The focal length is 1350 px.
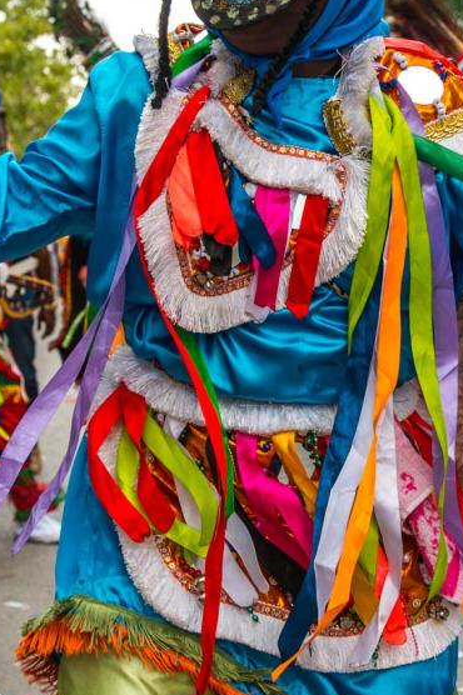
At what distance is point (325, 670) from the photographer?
7.03 feet

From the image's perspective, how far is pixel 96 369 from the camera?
2266mm

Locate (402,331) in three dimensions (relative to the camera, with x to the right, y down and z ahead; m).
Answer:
(0.28, -0.03, 2.20)

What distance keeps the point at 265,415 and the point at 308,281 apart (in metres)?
0.22

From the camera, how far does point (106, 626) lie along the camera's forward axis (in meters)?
2.12

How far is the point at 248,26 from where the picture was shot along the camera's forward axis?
2.14 meters

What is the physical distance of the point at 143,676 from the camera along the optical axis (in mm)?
2095

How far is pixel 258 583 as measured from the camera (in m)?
2.19

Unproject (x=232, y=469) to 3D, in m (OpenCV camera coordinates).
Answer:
(0.00, 0.19, 2.11)

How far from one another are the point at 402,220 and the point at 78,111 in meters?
0.58

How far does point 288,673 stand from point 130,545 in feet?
1.06

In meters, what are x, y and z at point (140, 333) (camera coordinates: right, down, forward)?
(-0.15, -0.02, 2.25)

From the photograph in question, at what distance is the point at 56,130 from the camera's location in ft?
7.34

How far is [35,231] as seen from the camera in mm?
2196

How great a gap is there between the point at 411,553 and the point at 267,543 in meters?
0.24

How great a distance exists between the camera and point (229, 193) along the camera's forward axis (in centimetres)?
217

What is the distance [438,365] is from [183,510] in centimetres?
48

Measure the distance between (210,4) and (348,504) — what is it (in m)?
0.82
